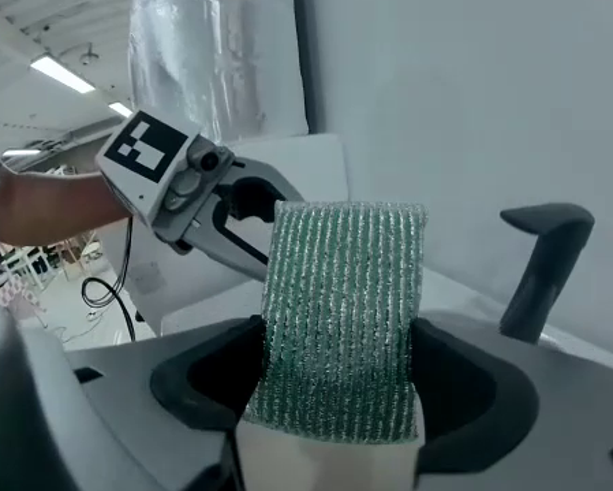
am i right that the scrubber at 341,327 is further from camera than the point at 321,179 No.
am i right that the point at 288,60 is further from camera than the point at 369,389 Yes.
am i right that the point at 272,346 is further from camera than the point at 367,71 No.
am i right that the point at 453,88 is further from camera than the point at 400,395 Yes.
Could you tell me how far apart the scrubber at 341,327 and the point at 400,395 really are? Around 4.1 centimeters, point to point.
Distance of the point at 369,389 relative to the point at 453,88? Approximately 34.1 centimeters.
